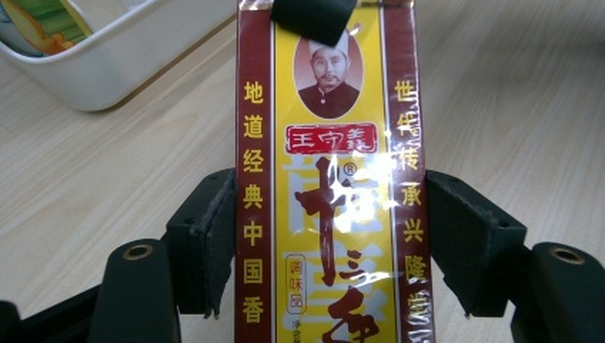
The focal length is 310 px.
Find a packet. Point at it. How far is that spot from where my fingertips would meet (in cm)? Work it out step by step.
Where the fingertips would meet: pixel (328, 192), depth ≈ 11.4 cm
Packet: pixel (333, 256), depth ≈ 8.4 cm
Forward = object depth - fingertip depth = 8.4 - 11.4 = -3.0 cm
Right of the fingertips ≈ -0.1 cm
Down from the fingertips ≈ 1.5 cm
Total distance = √(forward² + right² + down²) = √((-3.0)² + (-0.1)² + 1.5²) = 3.4 cm
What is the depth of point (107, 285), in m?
0.053
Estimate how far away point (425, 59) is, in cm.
22.4
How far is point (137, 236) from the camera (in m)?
0.163
